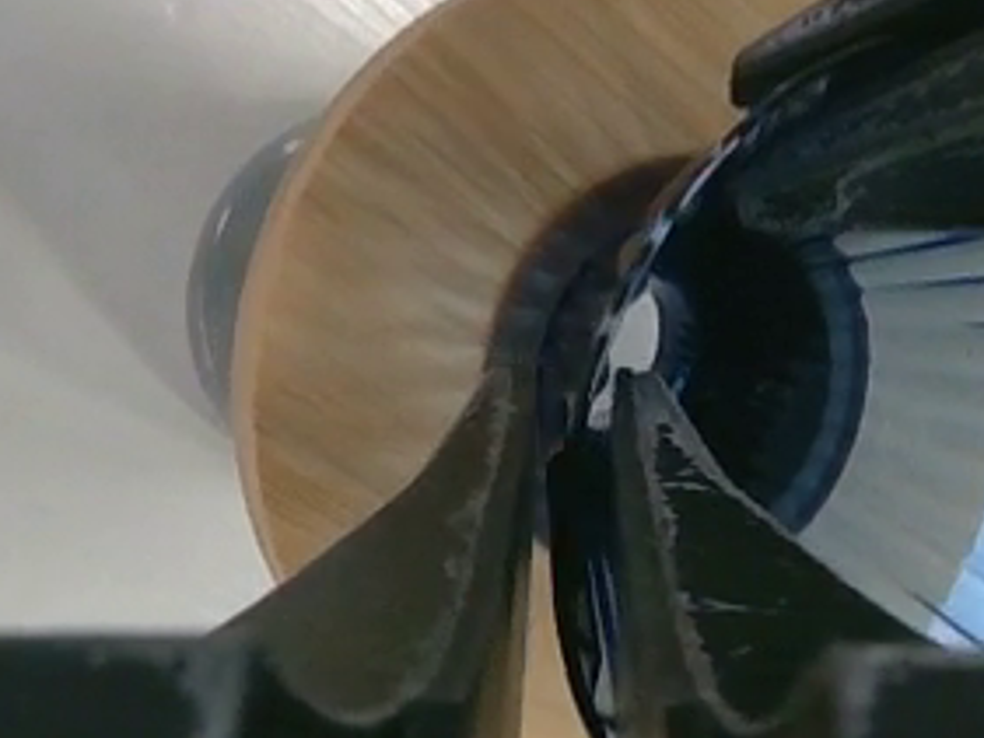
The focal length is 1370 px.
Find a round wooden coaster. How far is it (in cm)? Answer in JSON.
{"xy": [583, 64], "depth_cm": 18.2}
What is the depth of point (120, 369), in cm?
29.4
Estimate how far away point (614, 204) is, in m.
0.186
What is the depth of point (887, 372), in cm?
18.6
